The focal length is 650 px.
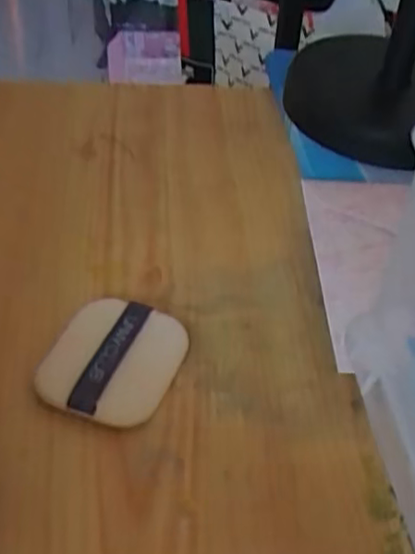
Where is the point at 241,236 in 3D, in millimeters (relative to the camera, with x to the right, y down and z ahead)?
(16, -18, 294)

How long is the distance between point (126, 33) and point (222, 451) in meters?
1.37

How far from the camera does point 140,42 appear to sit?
57.58 inches

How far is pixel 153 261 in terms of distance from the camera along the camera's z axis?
0.27 meters

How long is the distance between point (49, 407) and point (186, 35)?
0.73m

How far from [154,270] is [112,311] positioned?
0.105 feet

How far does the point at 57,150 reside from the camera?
33.4 cm

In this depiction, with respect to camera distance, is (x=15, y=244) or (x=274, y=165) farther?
(x=274, y=165)

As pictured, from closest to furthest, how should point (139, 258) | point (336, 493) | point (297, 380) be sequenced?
point (336, 493) → point (297, 380) → point (139, 258)

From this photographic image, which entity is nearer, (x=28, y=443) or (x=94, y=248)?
(x=28, y=443)

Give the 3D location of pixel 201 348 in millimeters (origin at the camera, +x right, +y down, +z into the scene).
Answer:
(-2, 27, 240)

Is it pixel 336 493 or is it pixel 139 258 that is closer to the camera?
pixel 336 493

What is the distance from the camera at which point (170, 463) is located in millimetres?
204

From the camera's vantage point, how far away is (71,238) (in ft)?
0.93

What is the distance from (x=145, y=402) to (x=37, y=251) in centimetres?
9.4

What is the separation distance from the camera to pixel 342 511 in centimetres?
19.5

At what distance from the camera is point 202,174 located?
31.9 cm

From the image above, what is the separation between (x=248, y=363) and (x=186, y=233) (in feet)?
0.25

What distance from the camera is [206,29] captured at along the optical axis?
856mm

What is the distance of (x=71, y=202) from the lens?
0.30m

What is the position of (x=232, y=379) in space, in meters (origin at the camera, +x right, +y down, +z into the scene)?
(0.009, 0.037, 0.230)

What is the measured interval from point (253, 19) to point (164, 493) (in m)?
0.71

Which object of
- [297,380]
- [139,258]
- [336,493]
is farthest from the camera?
[139,258]
